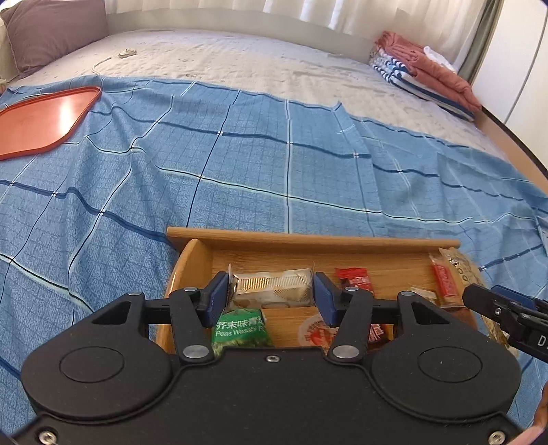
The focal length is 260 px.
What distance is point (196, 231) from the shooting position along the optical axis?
22.1cm

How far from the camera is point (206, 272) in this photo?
0.21m

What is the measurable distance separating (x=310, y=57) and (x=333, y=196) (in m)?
0.92

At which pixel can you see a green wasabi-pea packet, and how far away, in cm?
(239, 330), 16.4 cm

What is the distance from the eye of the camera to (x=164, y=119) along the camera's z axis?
0.37 metres

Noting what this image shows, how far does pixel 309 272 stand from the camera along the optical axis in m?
0.15

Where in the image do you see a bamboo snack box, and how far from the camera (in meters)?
(301, 239), 0.243 meters

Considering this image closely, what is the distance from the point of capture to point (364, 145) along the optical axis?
0.40 meters

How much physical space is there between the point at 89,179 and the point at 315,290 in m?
0.29

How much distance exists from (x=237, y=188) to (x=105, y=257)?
0.561 feet

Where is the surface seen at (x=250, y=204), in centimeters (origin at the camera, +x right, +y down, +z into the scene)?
(-2.6, -1.3, 29.1)

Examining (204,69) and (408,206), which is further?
(204,69)

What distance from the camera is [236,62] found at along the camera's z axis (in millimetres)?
689

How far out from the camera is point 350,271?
0.24 metres

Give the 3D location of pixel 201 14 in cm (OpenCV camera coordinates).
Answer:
(-37.7, -105.6, 99.3)

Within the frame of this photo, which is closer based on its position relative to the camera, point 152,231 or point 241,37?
point 152,231

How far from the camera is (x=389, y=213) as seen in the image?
1.114 ft

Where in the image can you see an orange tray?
(41,119)

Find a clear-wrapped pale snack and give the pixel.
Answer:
(274,285)

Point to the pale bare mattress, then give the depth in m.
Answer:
(239,58), 0.734 m

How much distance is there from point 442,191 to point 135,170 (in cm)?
50.8

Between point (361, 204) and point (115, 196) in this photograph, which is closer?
point (115, 196)
